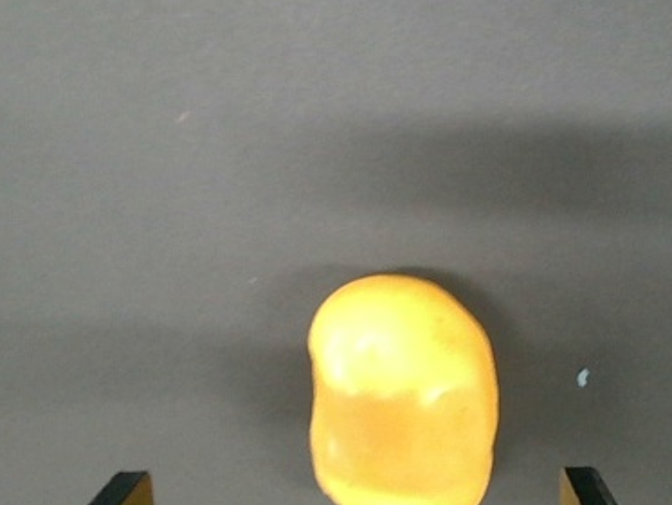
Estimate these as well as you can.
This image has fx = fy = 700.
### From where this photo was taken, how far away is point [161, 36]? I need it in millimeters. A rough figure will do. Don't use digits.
Two hundred thirty-nine millimetres.

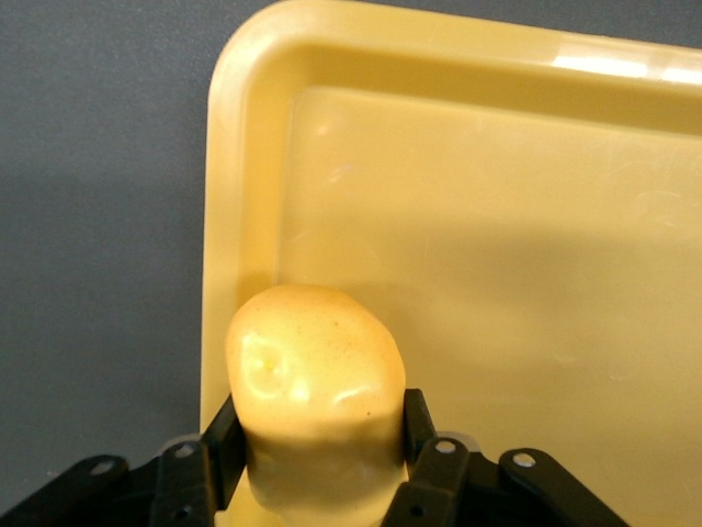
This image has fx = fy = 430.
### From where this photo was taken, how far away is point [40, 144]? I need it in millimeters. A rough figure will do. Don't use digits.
One hundred eighty-one millimetres.

